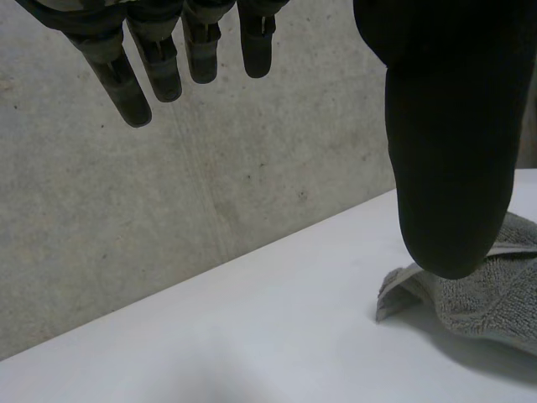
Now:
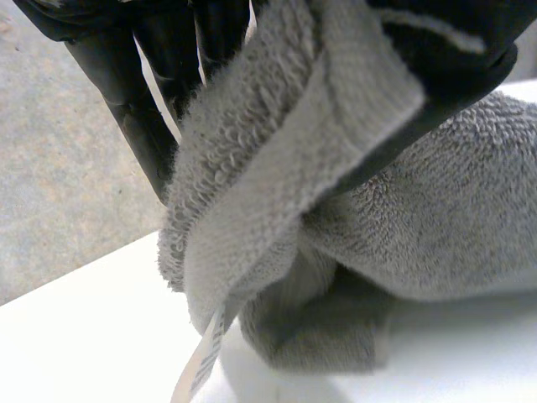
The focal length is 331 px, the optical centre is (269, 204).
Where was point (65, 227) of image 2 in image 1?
[38, 294]
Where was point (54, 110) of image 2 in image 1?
[45, 169]
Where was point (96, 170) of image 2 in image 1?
[81, 233]
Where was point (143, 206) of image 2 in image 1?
[128, 273]
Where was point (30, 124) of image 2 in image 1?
[17, 183]
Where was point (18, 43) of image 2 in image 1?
[18, 101]
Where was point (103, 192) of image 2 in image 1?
[86, 257]
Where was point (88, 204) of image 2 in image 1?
[67, 269]
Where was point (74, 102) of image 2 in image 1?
[67, 162]
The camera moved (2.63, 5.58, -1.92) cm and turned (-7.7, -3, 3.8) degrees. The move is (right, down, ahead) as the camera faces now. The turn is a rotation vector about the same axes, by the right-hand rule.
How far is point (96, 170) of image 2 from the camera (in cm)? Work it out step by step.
In image 1: (81, 233)
Lens distortion: small
Without the rotation = (81, 233) rotated by (7.7, 3, -3.8) degrees = (105, 200)
Shift in y = 200 − 170 = 30 px
Pixels from centre = 200 − 204 = -4 px
Depth = (focal length × move down − pixels from centre × move ahead) / shift = (331 × 5.58 − (-4) × (-1.92)) / 30 = (1846.98 − 7.68) / 30 = 1839.3 / 30 = 61.3 cm
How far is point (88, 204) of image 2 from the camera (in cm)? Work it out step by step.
In image 1: (67, 269)
Lens distortion: small
Without the rotation = (67, 269) rotated by (7.7, 3, -3.8) degrees = (97, 235)
Shift in y = 235 − 204 = 31 px
Pixels from centre = 235 − 204 = 31 px
Depth = (focal length × move down − pixels from centre × move ahead) / shift = (331 × 5.58 − 31 × (-1.92)) / 31 = (1846.98 − (-59.52)) / 31 = 1906.5 / 31 = 61.5 cm
